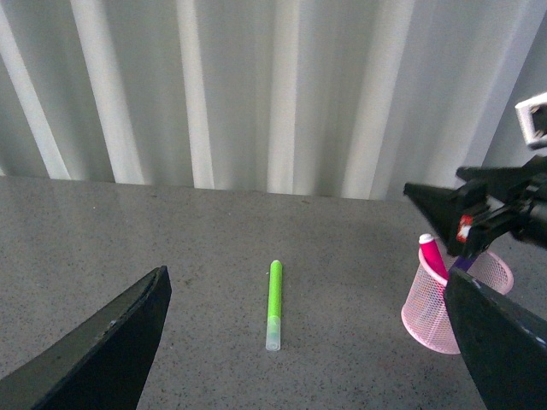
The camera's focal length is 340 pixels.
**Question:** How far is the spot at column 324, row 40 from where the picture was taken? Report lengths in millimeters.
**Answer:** 524 millimeters.

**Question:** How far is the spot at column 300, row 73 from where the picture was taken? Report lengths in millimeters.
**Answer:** 530 millimeters.

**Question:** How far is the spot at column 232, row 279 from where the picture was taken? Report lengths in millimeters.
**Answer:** 460 millimeters.

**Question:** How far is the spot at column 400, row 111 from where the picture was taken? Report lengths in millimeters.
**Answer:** 570 millimeters.

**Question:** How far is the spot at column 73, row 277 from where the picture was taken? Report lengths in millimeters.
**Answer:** 452 millimeters.

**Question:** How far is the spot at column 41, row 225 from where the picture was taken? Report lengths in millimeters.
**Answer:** 548 millimeters.

